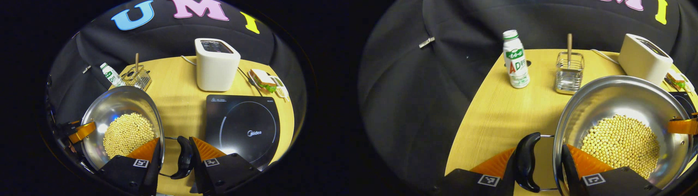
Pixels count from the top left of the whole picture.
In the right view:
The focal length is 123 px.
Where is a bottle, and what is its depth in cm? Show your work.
Position in the image: (516, 60)
Opposite edges: (504, 61), (525, 57)
Size in pixels = sqrt((525 - 504)^2 + (61 - 57)^2) = 21 px
Physical size ≈ 6.0 cm
Depth = focal length * physical size / size in pixels = 123 * 6.0 / 21 = 35.1 cm
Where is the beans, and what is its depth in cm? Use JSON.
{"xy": [622, 144], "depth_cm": 16.3}
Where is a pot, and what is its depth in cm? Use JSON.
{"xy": [622, 119], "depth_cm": 20.2}
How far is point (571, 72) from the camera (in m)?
0.30
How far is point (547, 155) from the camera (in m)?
0.23
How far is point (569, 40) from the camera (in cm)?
34.8
